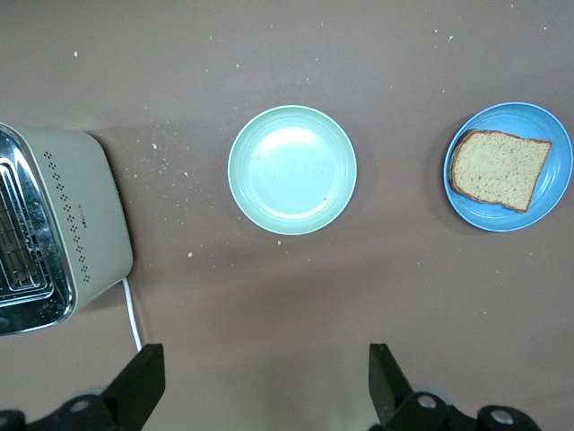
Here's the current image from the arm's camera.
The gripper's remaining advance to be level with the toaster is twenty-four centimetres.
Centering the tool tip on the toaster calls for a sideways translation of twenty-six centimetres to the left.
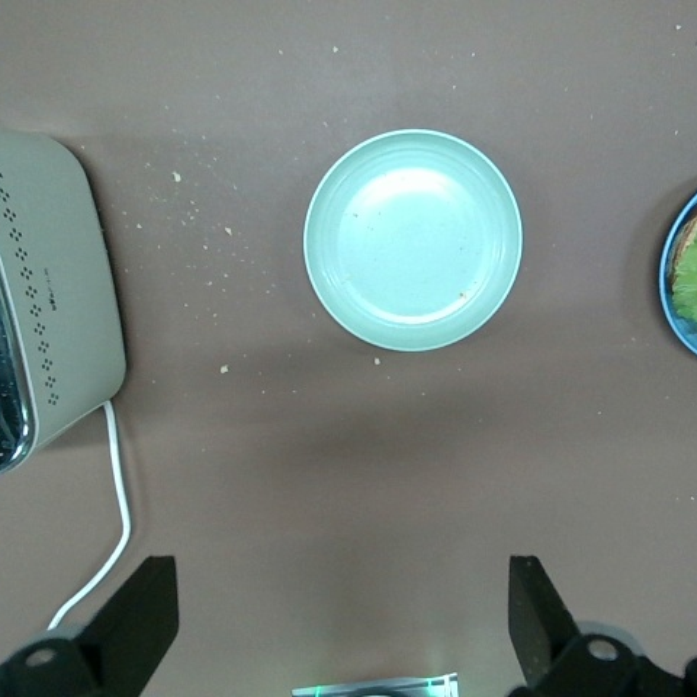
The gripper's remaining advance to be level with the toaster is twenty-one centimetres.
Centering the tool tip on the toaster calls for a sideways translation of twenty-three centimetres to the left.
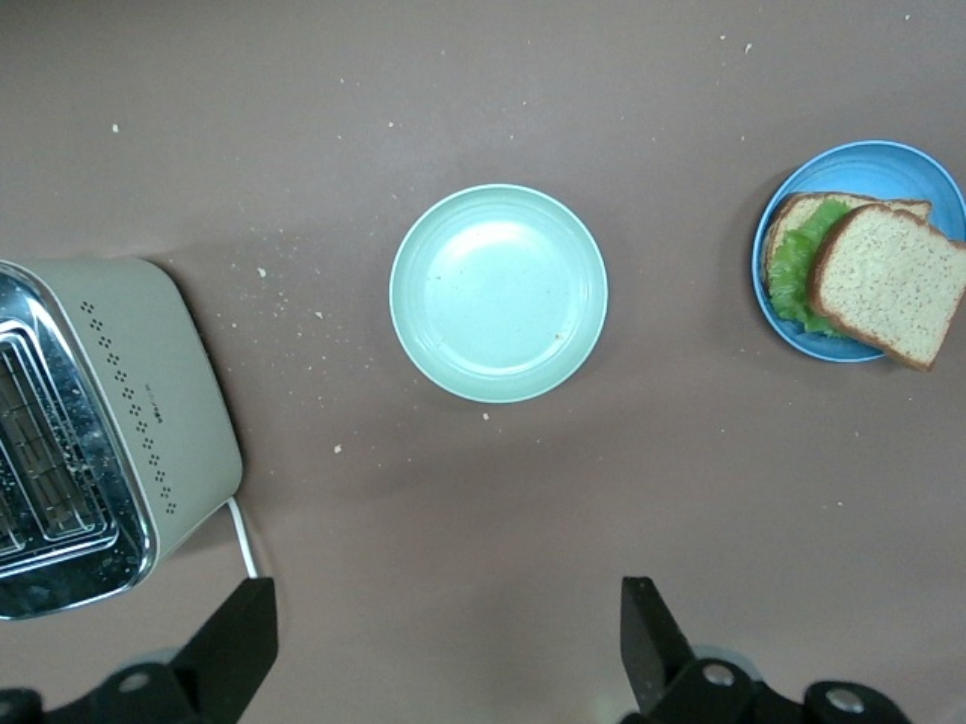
The gripper's remaining advance to be level with the blue plate near (498, 285) is thirty-nine centimetres.
Centering the tool tip on the blue plate near (498, 285) calls for a sideways translation of two centimetres to the right.
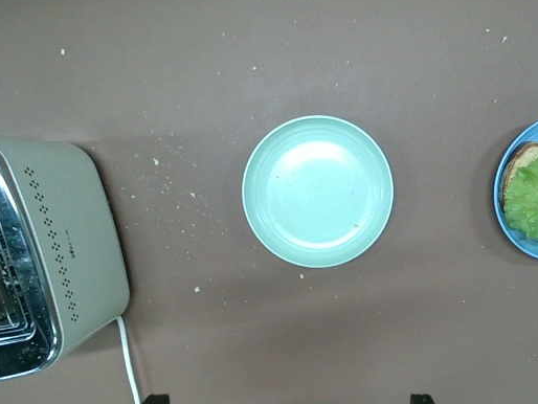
The gripper's remaining advance to be level with the blue plate near (317, 184) is thirty-nine centimetres.
Centering the tool tip on the toaster calls for a sideways translation of twenty-six centimetres to the left.
